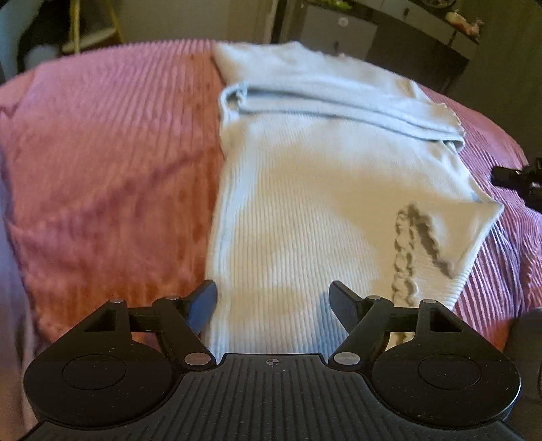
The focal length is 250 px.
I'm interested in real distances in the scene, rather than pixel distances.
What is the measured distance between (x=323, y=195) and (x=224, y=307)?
12.3 cm

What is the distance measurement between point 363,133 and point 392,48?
175.7 centimetres

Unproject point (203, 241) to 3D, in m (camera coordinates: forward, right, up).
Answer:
(0.176, -0.049, -0.012)

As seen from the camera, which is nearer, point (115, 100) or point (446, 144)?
point (115, 100)

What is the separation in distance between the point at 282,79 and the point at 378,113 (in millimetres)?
134

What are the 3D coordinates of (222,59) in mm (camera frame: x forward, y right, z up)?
(284, -67, 219)

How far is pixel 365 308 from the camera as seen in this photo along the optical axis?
0.102 metres

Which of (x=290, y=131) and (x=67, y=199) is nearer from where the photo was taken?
(x=67, y=199)

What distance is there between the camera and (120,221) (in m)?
0.170

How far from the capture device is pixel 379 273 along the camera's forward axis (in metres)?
0.180

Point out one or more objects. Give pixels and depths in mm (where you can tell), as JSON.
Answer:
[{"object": "pink ribbed bedspread", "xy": [118, 170], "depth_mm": 191}, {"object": "pale blue ribbed sweater", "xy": [304, 203], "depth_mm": 203}, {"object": "small white fridge", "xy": [338, 30], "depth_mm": 987}, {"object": "lilac cushion", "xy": [9, 271]}, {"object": "sleeve", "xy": [338, 104], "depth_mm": 280}]

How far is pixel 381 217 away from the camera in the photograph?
0.211 metres

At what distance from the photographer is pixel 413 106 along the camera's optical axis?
34.5 cm

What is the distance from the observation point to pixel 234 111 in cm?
24.5

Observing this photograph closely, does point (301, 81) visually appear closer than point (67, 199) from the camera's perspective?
No

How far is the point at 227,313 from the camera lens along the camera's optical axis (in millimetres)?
146

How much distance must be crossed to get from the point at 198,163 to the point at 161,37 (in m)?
1.729

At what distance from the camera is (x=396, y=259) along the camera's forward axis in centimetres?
18.6
